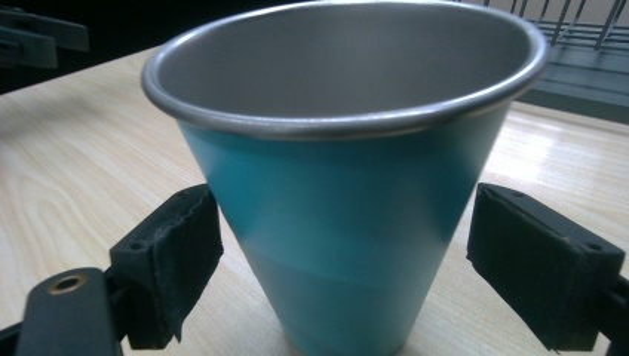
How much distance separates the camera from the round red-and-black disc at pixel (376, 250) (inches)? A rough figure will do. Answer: I'd need a view that shows the round red-and-black disc, and this one doesn't.
How far away does the point at (463, 287) sit from the point where this was shot (inches)? A rough figure will do. Answer: The camera's distance to the point at (463, 287) comes out to 6 in.
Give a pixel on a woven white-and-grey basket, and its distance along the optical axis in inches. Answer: I don't see the woven white-and-grey basket anywhere in the frame.
i need the depth for the cup at pixel (341, 184)
(Unit: inches) A rough figure will do. Answer: In camera coordinates, the cup at pixel (341, 184) has a depth of 2 in.
